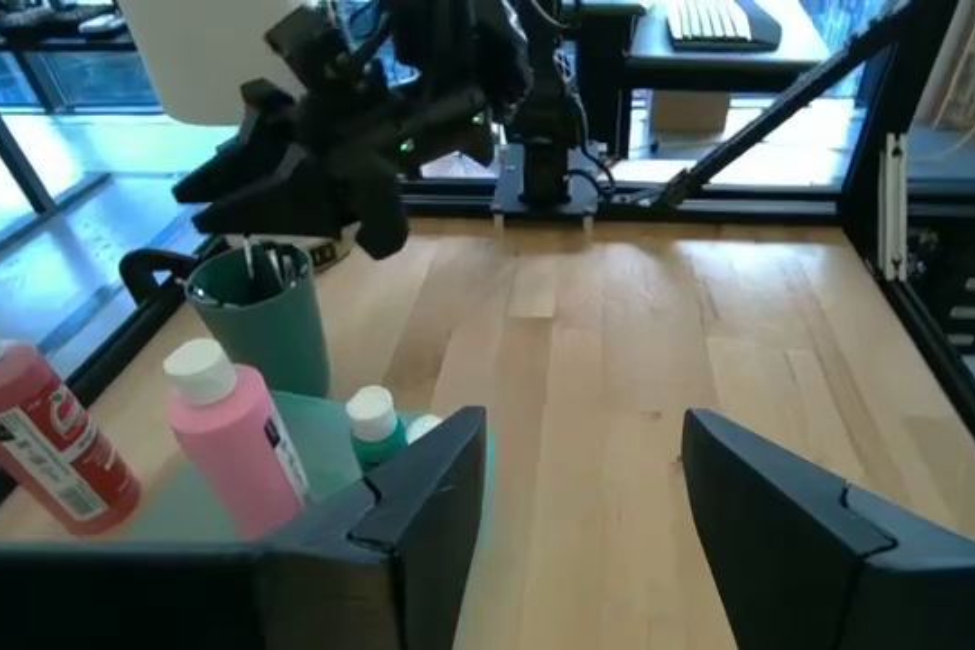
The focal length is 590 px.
- Which way should the gripper move sideways to bump into the red bottle @ column 11, row 403, right or left, from the camera's view?
- left
- If the image were flipped vertically, which would be further left, the red bottle @ column 11, row 403 or the green cup?
- the red bottle
- If a grasp were aimed at the exact centre of this view, on which side of the gripper would the green cup be, right or left?
- left
